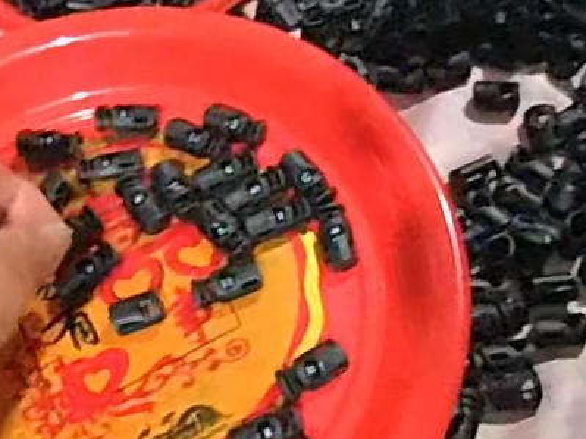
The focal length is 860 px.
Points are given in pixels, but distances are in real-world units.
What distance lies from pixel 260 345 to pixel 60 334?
0.255 feet

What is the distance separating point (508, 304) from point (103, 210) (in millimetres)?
166

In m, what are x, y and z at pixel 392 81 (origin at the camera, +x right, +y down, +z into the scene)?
(0.044, -0.061, 0.381)

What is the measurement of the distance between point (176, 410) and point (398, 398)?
0.269 feet

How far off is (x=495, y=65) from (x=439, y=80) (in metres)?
0.03

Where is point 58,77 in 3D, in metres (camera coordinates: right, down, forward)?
(-0.100, -0.061, 0.376)

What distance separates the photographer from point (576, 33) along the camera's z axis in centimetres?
37.0

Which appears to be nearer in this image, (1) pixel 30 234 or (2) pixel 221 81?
(1) pixel 30 234

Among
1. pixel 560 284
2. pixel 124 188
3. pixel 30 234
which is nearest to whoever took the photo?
pixel 30 234

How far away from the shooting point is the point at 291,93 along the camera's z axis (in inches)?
14.58

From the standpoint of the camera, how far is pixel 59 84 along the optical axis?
376 mm

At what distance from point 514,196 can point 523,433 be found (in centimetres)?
9.6

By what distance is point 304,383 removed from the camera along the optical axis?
0.32m

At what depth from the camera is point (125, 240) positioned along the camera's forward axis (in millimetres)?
353

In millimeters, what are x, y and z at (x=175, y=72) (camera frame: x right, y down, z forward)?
(-51, -64, 381)

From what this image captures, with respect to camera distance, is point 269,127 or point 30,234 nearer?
point 30,234

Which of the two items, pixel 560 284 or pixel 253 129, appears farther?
pixel 253 129

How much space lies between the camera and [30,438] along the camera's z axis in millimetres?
319

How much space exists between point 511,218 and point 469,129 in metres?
0.05

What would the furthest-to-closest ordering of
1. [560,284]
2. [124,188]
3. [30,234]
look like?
[124,188] > [560,284] > [30,234]

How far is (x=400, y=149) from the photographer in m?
0.35

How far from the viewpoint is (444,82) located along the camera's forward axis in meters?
0.38

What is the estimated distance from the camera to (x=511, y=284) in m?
0.33
